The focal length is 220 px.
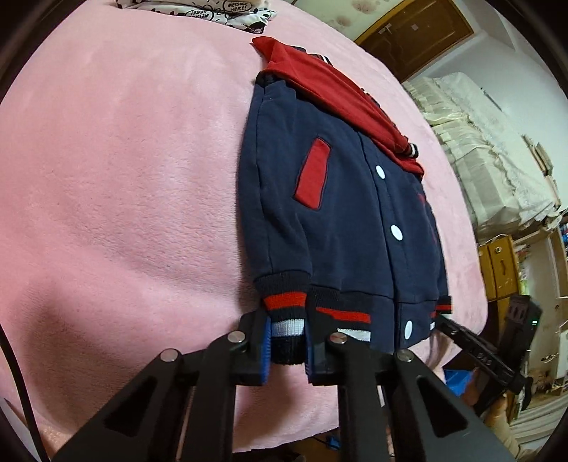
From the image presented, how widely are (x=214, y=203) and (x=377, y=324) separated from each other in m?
0.134

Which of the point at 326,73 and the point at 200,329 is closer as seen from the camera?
the point at 200,329

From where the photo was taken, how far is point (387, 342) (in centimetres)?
14.3

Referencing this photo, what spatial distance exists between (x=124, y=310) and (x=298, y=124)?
0.181 meters

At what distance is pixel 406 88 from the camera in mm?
1428

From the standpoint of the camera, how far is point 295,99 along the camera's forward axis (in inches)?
7.13

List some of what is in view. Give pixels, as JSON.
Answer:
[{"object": "wooden door", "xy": [415, 32]}]

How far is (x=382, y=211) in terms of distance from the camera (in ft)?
0.617

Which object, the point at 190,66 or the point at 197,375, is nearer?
the point at 197,375

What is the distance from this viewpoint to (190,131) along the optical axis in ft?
0.370

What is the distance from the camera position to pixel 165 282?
0.275 feet

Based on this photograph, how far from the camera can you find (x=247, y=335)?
8.0 cm

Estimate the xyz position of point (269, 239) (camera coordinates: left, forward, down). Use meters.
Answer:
(0.006, 0.108, 0.000)

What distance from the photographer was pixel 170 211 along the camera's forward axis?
0.094 meters

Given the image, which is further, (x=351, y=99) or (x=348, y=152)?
(x=351, y=99)

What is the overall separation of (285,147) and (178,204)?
87mm

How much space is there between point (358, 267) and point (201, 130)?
13.6 centimetres

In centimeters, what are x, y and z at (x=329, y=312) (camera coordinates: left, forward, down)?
(-2.6, 11.4, 4.0)
